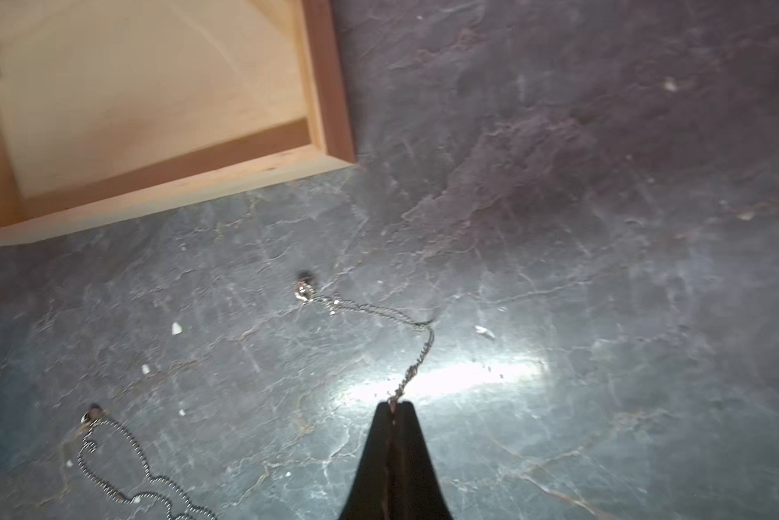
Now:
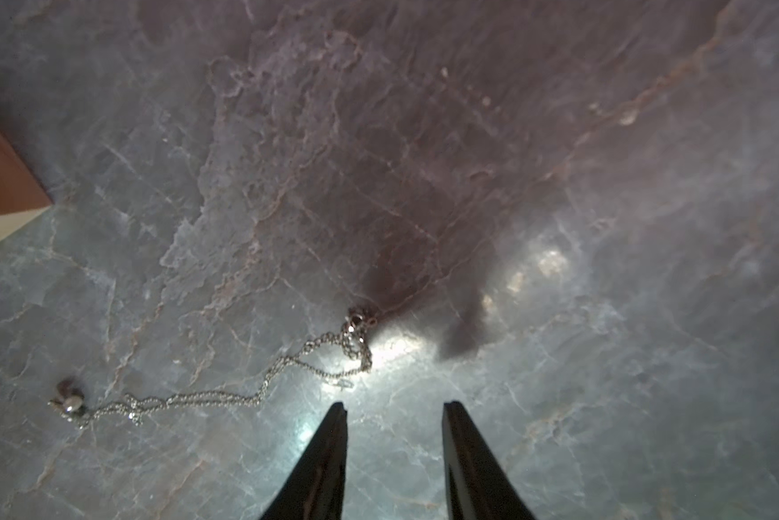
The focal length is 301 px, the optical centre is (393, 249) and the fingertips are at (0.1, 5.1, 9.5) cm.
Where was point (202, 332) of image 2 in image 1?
[406, 267]
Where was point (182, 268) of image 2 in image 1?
[414, 223]
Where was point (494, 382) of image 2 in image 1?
[599, 370]
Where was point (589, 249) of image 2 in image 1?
[698, 294]
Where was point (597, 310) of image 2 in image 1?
[694, 339]
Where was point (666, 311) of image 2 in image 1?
[748, 357]
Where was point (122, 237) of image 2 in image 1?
[386, 194]
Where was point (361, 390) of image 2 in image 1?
[498, 343]
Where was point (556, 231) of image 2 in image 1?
[677, 274]
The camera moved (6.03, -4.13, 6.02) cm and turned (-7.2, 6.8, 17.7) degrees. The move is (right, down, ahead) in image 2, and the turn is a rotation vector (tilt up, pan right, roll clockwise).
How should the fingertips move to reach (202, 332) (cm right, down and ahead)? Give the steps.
Match in image 1: (406, 267)
Lens distortion: small
Corrected for the turn = (406, 267) rotated by (7.2, -6.8, -17.7) degrees = (370, 230)
Parallax in x = 370 - 202 = 168 px
Pixels from centre = 370 - 393 = -23 px
Depth = (focal length * move right - pixels from centre * move ahead) / parallax = (301 * 6.03 - (-23) * 6.02) / 168 = (1815.03 - (-138.46)) / 168 = 1953.49 / 168 = 11.6 cm
Right of the camera ~ -7.4 cm
Down from the camera ~ 3.0 cm
Offset = (right, down, depth) - fingertips = (-7.4, 3.0, 11.6) - (0.1, 5.1, 9.5) = (-7.5, -2.1, 2.1) cm
Between the fingers? no
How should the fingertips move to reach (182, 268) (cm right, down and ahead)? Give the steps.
Match in image 1: (414, 223)
Lens distortion: small
Corrected for the turn = (414, 223) rotated by (7.2, -6.8, -17.7) degrees = (364, 185)
Parallax in x = 364 - 182 = 182 px
Pixels from centre = 364 - 393 = -29 px
Depth = (focal length * move right - pixels from centre * move ahead) / parallax = (301 * 6.03 - (-29) * 6.02) / 182 = (1815.03 - (-174.58)) / 182 = 1989.61 / 182 = 10.9 cm
Right of the camera = (x - centre x) * depth / focal length = (182 - 393) * 10.9 / 301 = -7.6 cm
Down from the camera = (y - centre y) * depth / focal length = (268 - 249) * 10.9 / 301 = 0.7 cm
Offset = (right, down, depth) - fingertips = (-7.6, 0.7, 10.9) - (0.1, 5.1, 9.5) = (-7.7, -4.4, 1.4) cm
Between the fingers? no
